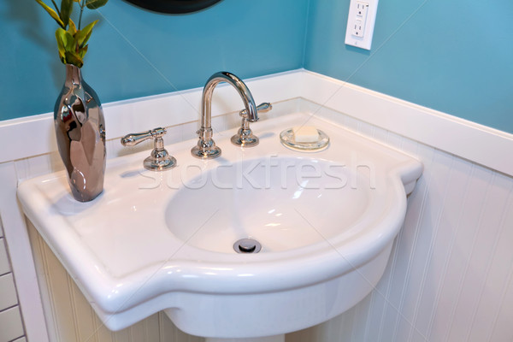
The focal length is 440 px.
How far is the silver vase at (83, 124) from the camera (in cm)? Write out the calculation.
Endpoints: (73, 64), (86, 201)
Actual span ~ 24.1 cm
Span in pixels = sqrt((86 - 73)**2 + (201 - 64)**2) = 138 px
Depth = focal length * actual span / span in pixels = 440 * 24.1 / 138 = 76.8 cm
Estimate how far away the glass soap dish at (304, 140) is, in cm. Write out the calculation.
Endpoints: (279, 138), (329, 138)
Actual span ~ 12.3 cm
Span in pixels = 329 - 279 = 50 px
Depth = focal length * actual span / span in pixels = 440 * 12.3 / 50 = 108.2 cm
